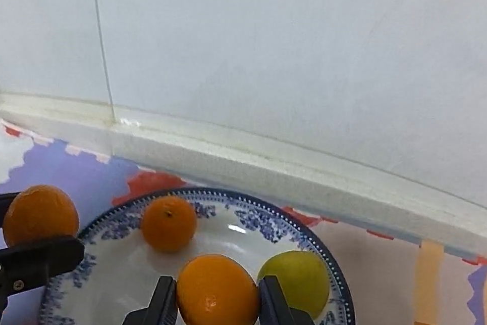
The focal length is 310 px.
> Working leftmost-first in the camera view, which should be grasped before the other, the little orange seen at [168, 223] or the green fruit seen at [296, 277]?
The little orange
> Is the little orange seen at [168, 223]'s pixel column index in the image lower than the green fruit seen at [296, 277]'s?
Yes
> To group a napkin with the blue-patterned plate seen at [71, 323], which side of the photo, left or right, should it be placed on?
Left
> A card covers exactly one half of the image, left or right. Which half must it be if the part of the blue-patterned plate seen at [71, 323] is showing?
Right
